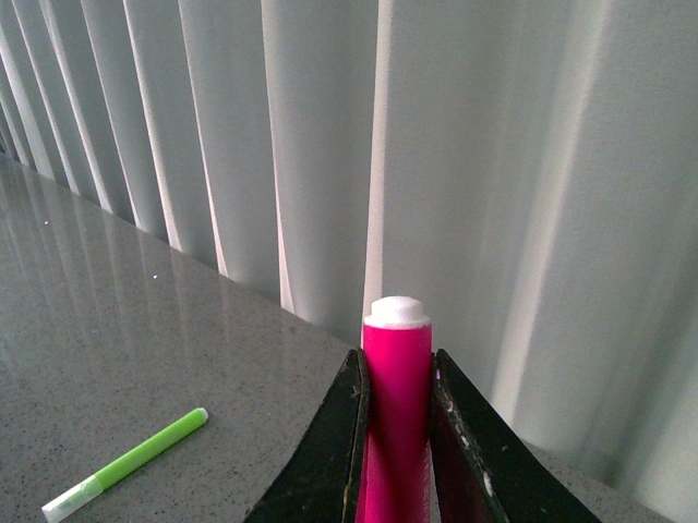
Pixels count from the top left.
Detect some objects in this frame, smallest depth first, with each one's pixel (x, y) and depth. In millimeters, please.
1. green marker: [196, 416]; 395 mm
2. white curtain: [47, 90]; 871 mm

